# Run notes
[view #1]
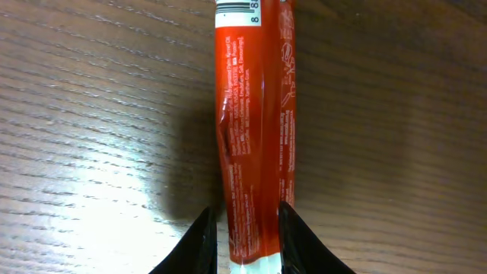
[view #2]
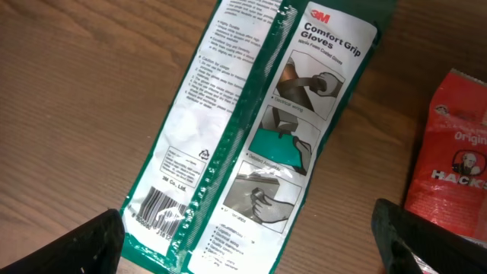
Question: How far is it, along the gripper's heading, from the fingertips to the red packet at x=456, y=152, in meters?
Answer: 0.072

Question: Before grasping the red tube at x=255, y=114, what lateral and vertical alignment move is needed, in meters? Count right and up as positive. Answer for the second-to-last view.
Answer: 0.005, 0.043

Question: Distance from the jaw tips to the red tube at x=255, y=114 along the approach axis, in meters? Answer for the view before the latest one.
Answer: 0.006

